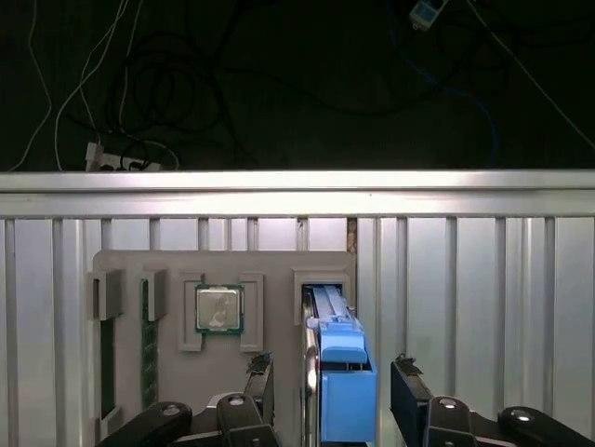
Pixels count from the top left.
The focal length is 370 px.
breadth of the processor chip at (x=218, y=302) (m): 0.03
